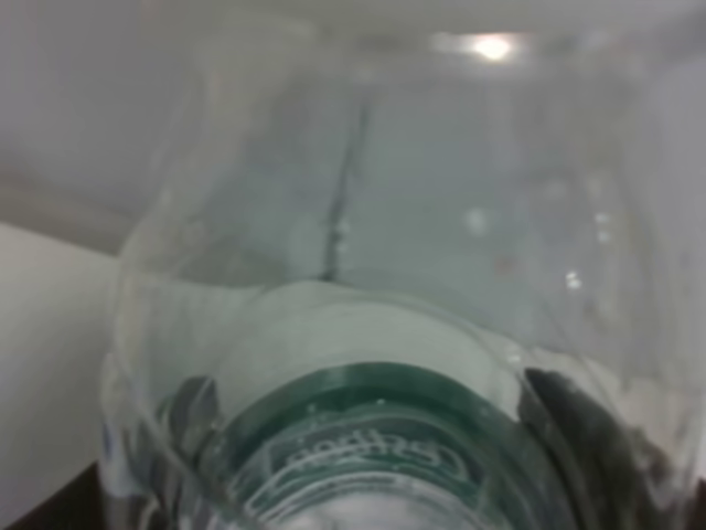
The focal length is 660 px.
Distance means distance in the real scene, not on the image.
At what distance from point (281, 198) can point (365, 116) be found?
5.2 centimetres

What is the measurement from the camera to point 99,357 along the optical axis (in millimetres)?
275

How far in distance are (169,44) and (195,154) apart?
0.049m

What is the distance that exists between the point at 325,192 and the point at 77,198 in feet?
0.412

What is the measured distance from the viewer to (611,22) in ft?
0.796

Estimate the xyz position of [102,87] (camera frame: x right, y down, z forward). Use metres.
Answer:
(-0.105, -0.077, 0.284)

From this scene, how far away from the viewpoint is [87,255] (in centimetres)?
31.0

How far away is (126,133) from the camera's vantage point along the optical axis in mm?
296

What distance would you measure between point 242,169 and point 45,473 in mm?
144

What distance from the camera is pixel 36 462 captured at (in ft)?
0.793

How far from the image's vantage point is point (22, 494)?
23.3 centimetres

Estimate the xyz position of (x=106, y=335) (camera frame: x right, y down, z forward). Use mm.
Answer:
(-103, 28, 281)

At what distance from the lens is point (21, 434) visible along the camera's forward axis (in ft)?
0.813

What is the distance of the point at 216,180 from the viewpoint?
299 millimetres

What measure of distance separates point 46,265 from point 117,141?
0.064 metres

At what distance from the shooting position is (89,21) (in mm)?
264

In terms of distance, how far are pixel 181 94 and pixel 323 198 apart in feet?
0.241

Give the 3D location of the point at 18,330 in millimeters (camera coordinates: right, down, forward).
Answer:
(-137, 25, 277)
